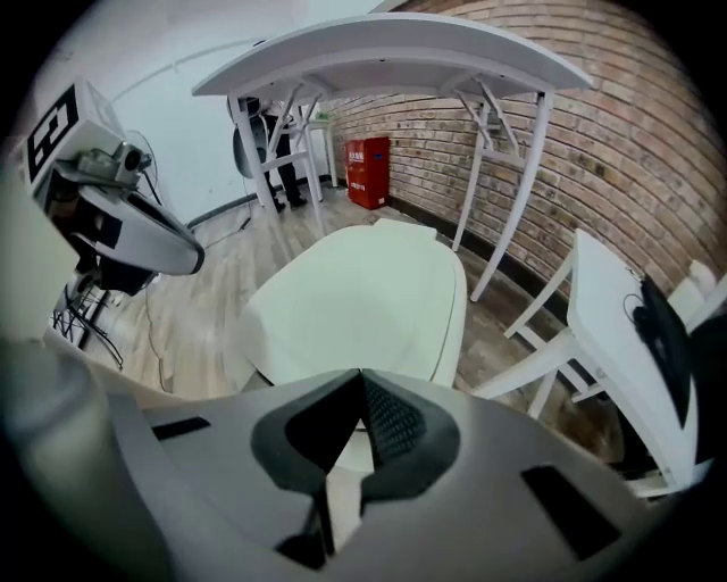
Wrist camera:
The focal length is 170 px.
Q1. Which is the closer of the two, the surface at column 300, row 235 or the surface at column 216, row 225?
A1. The nearer one is the surface at column 300, row 235.

Q2. In this picture, how far from the camera is the surface at column 410, row 246?
A2. The surface at column 410, row 246 sits about 8.6 inches away.

Q3. How long would a straight line from the surface at column 367, row 240 to the surface at column 436, row 221 be?
A3. The distance is about 37.1 inches.

